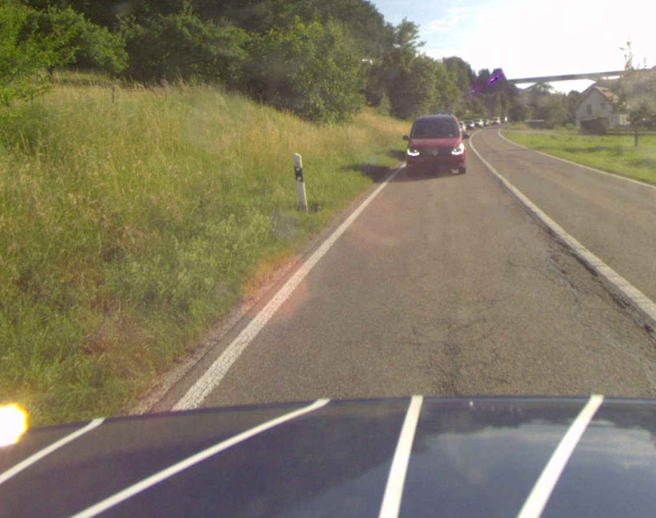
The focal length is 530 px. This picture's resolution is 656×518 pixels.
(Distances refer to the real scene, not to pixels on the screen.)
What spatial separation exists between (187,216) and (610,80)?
1237 inches

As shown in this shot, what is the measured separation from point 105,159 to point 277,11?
241 ft

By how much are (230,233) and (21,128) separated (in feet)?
17.8

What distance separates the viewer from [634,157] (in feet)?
69.1

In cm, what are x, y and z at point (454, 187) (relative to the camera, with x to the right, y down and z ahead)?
(316, -168, 1275)

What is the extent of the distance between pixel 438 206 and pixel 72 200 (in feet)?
20.0

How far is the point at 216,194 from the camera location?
9848 millimetres

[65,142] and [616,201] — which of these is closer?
[616,201]

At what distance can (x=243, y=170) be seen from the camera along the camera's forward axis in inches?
472

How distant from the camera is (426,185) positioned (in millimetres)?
13492

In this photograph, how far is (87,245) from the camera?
19.2 feet

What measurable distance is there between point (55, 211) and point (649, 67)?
34.1 metres

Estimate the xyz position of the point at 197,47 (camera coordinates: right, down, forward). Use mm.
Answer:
(-10097, -16471, 41526)

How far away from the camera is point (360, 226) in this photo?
885 cm

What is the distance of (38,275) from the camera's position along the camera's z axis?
17.3ft

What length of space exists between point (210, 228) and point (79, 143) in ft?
12.9

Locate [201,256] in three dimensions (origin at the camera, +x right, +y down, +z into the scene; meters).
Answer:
(-1.36, -0.08, 6.50)

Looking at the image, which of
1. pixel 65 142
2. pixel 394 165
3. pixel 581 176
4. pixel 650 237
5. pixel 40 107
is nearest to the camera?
pixel 650 237

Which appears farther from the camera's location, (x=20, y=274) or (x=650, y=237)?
(x=650, y=237)

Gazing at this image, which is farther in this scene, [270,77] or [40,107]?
[270,77]

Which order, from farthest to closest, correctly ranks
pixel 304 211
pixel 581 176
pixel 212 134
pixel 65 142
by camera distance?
1. pixel 212 134
2. pixel 581 176
3. pixel 65 142
4. pixel 304 211

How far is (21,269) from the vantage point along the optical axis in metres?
4.93

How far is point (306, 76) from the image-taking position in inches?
1057
